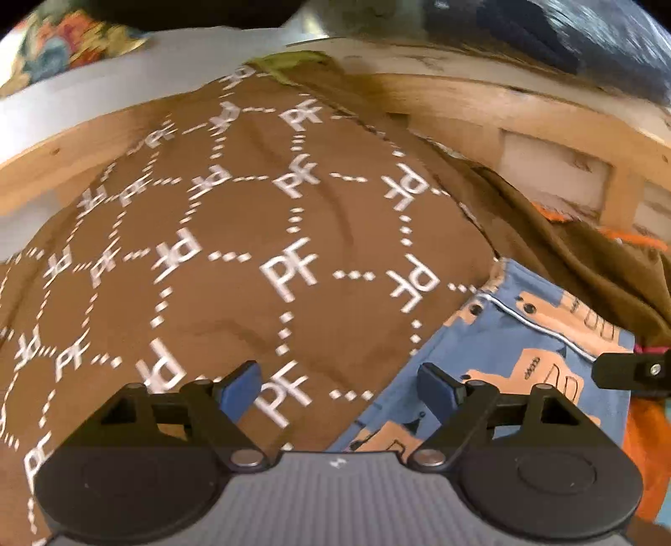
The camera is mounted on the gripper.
> Is point (527, 329) in front of point (305, 144), as seen from the camera? (yes/no)
yes
> Need depth of point (365, 526) from the camera. Measure in centimetres.
3.9 cm
> In the actual world, point (318, 80) is how far from point (279, 523)? Measure in centimetres.
34.5 cm
> If I drew a straight line from point (527, 329) to point (305, 144), how long would it be? Measure in centimetres.
21.1 cm
> Who's closer to the camera, point (279, 523) or point (318, 80)?
point (279, 523)
> What is the distance between point (103, 331) and point (365, 526), measured point to point? Measure in centimetres.
20.5 cm
> What's the distance from my viewpoint to point (248, 311)? Measure in centimetres.
17.9 cm
